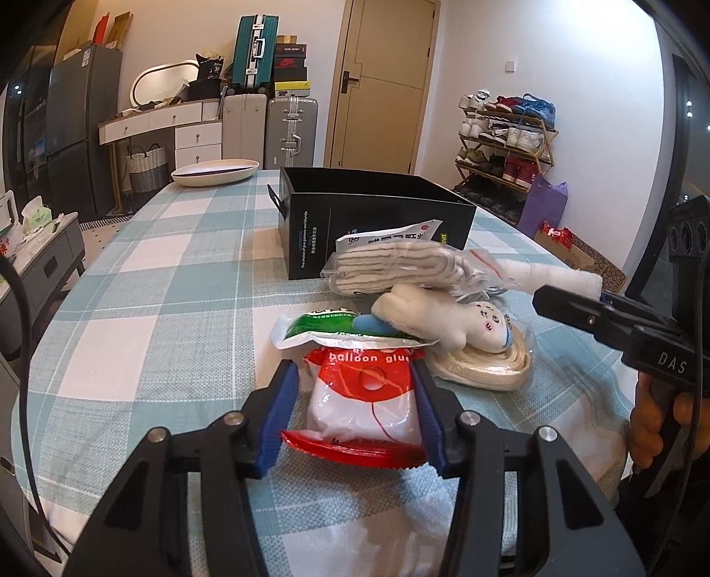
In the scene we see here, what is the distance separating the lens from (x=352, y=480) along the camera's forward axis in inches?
4.00

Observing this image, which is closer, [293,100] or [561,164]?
[561,164]

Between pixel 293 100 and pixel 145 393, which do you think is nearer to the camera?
pixel 145 393

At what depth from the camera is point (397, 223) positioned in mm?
224

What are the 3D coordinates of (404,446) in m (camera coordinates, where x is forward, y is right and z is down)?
(0.091, 0.019, 0.058)

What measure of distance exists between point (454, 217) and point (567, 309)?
0.479 feet

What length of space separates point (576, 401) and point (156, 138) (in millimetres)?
2521

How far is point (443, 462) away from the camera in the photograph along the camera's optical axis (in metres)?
0.063

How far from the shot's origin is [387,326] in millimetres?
137

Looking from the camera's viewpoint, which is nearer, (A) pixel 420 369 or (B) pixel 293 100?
(A) pixel 420 369

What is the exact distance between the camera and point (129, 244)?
24.3 cm

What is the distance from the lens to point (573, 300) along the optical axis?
0.382 ft

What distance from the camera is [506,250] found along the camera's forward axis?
14.32 inches

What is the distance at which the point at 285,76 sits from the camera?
1417 millimetres

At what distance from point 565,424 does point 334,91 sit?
2.544 m

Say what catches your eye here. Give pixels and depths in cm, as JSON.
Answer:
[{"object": "cream coil", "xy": [484, 373], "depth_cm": 14.1}, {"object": "cream plush doll", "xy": [444, 320], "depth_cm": 13.3}, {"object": "shoe rack", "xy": [506, 147], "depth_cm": 122.9}, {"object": "bagged striped cloth", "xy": [400, 266], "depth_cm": 14.6}, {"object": "green pouch", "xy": [320, 326], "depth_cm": 13.5}, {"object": "white dish", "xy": [215, 171], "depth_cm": 41.7}]

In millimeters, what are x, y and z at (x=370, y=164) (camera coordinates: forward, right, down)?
(2415, 162, -1255)

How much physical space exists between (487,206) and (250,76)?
1.789 meters
